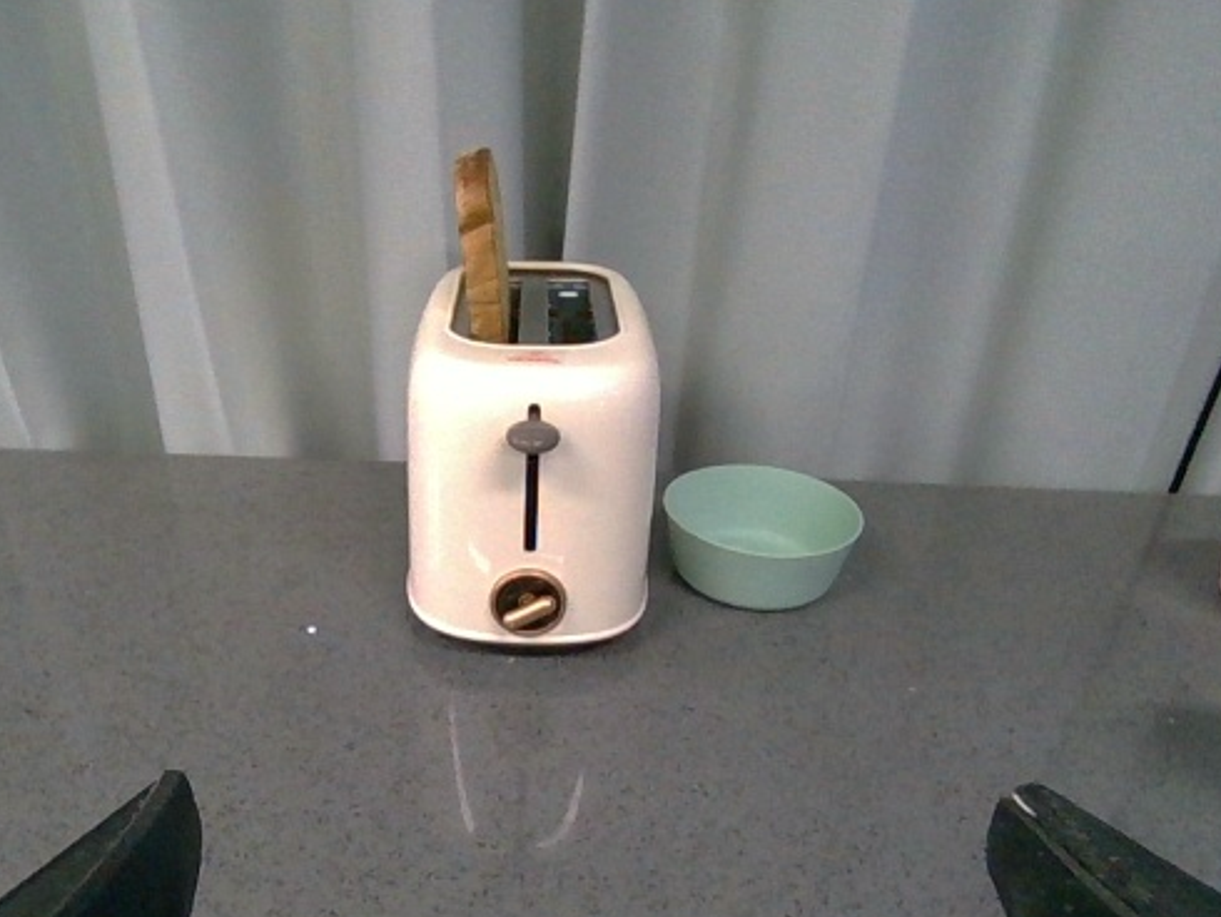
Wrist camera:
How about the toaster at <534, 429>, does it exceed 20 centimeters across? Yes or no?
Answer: no
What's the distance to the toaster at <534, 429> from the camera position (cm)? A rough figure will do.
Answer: about 45 centimeters
